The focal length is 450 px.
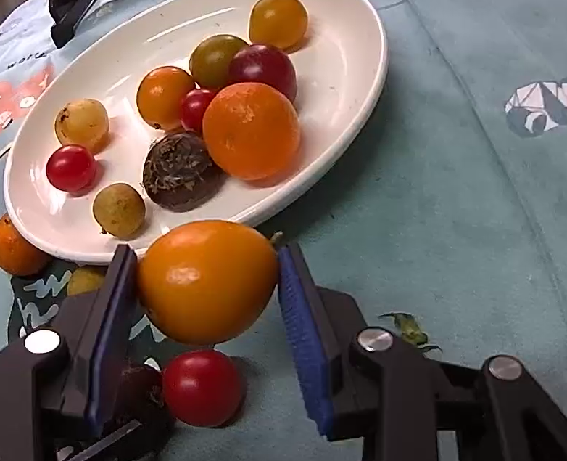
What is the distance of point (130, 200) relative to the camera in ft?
0.689

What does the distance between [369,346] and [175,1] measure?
33.9 centimetres

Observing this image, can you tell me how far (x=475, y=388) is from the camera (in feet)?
0.261

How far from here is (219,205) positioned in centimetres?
22.0

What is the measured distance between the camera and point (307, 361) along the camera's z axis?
91 mm

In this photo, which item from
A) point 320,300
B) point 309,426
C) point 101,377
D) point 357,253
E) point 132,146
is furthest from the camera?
point 132,146

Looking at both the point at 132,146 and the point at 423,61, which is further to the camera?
the point at 132,146

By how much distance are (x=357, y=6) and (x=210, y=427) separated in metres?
0.238

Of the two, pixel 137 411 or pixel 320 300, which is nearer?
pixel 320 300

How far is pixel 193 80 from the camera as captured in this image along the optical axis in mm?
249

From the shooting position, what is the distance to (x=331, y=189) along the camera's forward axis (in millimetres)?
212

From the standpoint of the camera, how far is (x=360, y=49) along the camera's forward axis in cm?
23.7

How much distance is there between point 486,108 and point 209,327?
16.6cm

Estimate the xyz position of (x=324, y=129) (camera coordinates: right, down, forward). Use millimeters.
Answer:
(22, -51, 226)

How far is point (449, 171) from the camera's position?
19.2 centimetres

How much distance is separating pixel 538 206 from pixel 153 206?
0.187 m

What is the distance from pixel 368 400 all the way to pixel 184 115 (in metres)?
0.196

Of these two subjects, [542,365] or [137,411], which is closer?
[542,365]

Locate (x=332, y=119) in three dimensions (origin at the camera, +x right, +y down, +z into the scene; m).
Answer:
(0.026, -0.057, 0.227)

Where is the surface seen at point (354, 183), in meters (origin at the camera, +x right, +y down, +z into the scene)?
(0.034, -0.022, 0.210)

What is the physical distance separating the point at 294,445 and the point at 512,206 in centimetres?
12.5

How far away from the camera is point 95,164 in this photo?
0.252m

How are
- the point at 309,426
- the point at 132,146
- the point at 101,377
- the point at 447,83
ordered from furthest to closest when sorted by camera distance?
the point at 132,146
the point at 447,83
the point at 309,426
the point at 101,377
